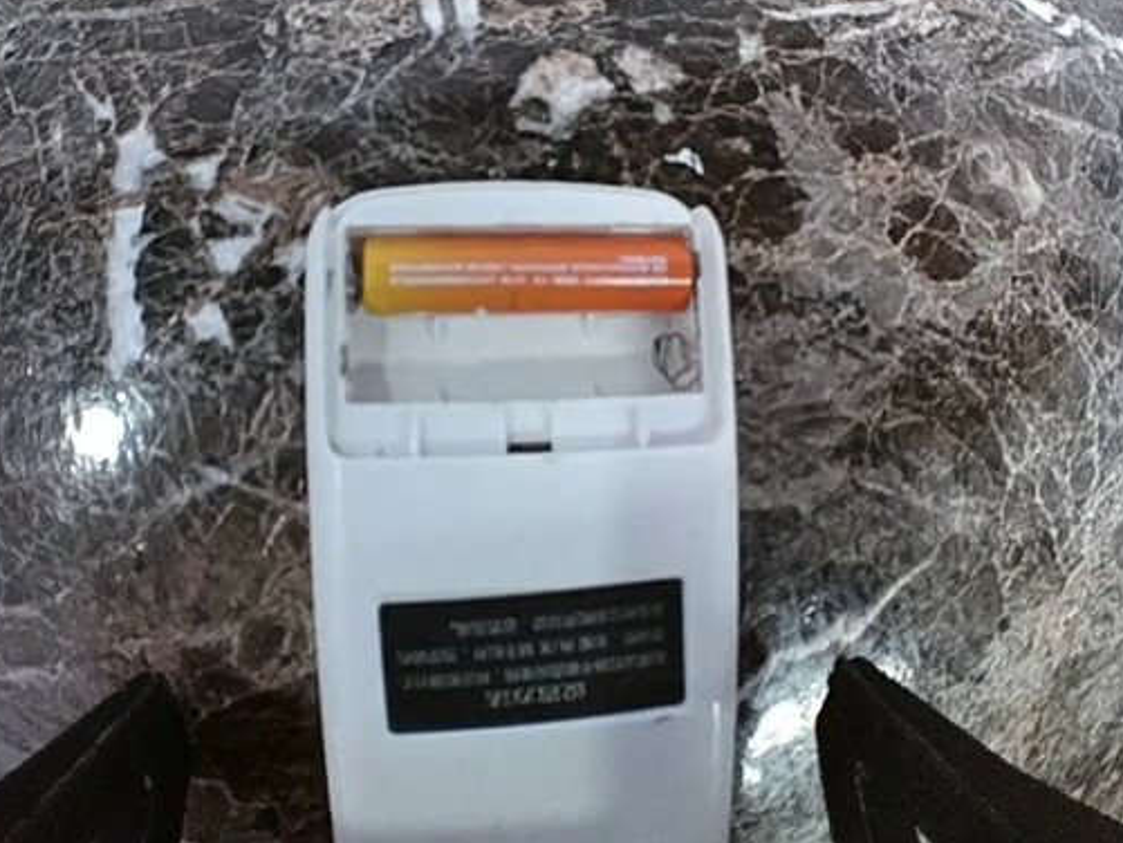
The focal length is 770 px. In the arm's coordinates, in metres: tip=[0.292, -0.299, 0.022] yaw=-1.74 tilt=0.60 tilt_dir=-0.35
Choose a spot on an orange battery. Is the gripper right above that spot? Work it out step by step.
Orange battery: pixel (413, 274)
Spot straight below the gripper: (506, 719)
Error right in the image: about -0.011 m
Error up in the image: about 0.058 m
Image right, in the arm's axes = (cos(yaw), sin(yaw)) = (cos(-1.74), sin(-1.74)) = (-0.168, -0.986)
Image up, in the arm's axes = (-sin(yaw), cos(yaw)) = (0.986, -0.168)
Move = error right * image right + error up * image up = -0.011 * (-0.168, -0.986) + 0.058 * (0.986, -0.168) = (0.059, 0.001) m
Goal = tip + move = (0.292, -0.299) + (0.059, 0.001) = (0.351, -0.298) m
Length of the move = sqrt(0.059^2 + 0.001^2) = 0.059 m
Lined up (within 0.02 m)? 0.059 >= 0.02, so no
